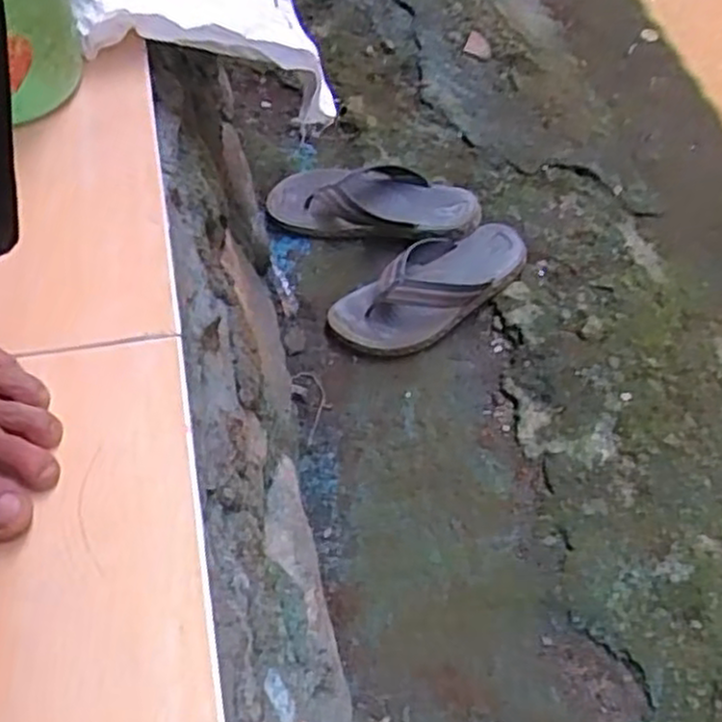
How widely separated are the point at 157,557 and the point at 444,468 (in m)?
0.545

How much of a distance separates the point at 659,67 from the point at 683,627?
0.980m

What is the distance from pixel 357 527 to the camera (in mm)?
847

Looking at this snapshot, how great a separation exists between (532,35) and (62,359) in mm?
1243

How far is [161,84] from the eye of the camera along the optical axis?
627 millimetres

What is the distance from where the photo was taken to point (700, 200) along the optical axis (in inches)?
47.70

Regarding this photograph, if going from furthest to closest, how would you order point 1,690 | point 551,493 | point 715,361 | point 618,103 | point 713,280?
point 618,103 → point 713,280 → point 715,361 → point 551,493 → point 1,690

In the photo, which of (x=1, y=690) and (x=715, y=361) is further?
(x=715, y=361)

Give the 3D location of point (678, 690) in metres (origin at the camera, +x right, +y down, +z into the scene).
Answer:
(0.320, 0.333, 0.772)

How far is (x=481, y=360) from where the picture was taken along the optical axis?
984mm

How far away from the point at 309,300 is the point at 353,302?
0.211 ft

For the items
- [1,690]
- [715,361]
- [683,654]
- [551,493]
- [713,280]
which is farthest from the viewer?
[713,280]

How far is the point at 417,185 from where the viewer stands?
3.510 ft

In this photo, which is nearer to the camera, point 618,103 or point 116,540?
point 116,540

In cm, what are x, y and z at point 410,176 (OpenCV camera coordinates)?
(6.9, -25.8, 107.3)

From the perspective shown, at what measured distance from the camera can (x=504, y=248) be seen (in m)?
1.029

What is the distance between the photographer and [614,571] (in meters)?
0.829

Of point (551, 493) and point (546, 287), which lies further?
point (546, 287)

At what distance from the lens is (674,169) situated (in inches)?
49.22

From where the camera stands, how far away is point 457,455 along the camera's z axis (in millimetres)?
906

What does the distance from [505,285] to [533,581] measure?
396 mm

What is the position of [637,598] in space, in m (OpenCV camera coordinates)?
(0.295, 0.253, 0.815)

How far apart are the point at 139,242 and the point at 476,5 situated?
1.066m
